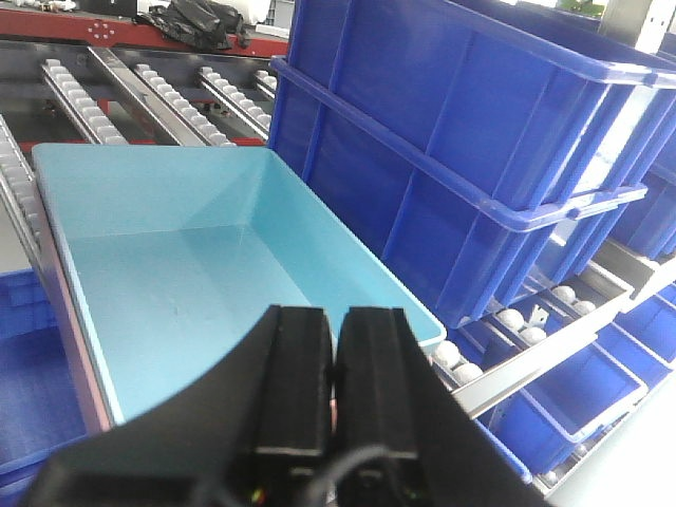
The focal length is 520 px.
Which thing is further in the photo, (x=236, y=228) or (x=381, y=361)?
(x=236, y=228)

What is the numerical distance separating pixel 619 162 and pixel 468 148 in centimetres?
23.3

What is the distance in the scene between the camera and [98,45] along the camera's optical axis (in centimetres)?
137.1

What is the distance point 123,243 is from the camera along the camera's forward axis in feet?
1.77

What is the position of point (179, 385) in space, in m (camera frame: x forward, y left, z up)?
(0.424, 0.118, -0.123)

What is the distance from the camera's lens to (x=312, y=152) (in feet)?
2.38

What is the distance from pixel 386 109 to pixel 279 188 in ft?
0.52

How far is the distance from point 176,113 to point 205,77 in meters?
0.46

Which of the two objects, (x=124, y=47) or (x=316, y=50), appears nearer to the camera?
(x=316, y=50)

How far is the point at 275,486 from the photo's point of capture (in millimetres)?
77

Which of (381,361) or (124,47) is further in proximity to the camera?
(124,47)

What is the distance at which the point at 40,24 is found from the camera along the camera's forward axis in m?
1.31

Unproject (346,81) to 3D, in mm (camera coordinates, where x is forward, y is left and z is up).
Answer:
(667, -27, 190)

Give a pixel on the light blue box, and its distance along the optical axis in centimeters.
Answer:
[191,286], 52.1 centimeters

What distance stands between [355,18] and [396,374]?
61.5 cm

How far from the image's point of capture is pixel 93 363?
0.31 meters

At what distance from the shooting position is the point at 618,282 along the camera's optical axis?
81.5 cm

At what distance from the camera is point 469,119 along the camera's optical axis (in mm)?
551
